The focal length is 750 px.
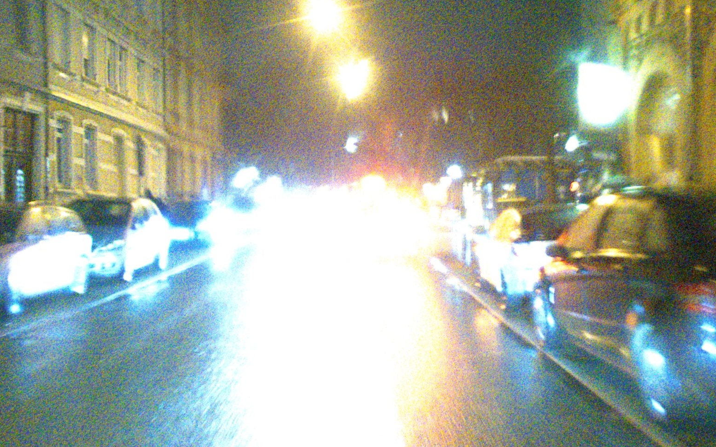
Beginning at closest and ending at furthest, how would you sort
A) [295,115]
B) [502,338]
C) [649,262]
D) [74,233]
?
[649,262]
[502,338]
[74,233]
[295,115]

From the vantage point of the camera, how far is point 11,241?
10.4m

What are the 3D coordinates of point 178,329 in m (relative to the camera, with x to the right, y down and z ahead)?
(-2.12, 1.20, 8.93)

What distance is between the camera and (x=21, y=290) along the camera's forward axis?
10.3 m

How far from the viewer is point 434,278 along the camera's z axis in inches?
574

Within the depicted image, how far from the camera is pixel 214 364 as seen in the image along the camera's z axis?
7.09 m

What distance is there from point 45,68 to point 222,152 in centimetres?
2725

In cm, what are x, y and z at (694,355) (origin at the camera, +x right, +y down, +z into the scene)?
(214, 80, 472)

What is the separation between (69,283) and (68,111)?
1295 centimetres

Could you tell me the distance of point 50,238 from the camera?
428 inches

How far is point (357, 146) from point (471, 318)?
51517mm

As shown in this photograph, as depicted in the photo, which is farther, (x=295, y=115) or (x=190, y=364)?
(x=295, y=115)

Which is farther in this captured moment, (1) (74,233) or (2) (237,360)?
(1) (74,233)

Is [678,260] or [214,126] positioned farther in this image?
[214,126]

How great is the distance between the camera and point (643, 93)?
1541cm

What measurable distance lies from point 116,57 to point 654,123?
67.5 feet

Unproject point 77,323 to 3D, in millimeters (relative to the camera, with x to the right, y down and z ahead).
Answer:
(-3565, 1216, 9654)

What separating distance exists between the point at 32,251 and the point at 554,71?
981 inches

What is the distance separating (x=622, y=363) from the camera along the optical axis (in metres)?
6.25

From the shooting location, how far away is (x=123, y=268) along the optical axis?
14568 millimetres

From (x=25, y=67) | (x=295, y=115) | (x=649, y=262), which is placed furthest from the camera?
(x=295, y=115)

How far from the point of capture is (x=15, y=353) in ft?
25.5

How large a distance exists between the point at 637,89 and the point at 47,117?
53.4 feet
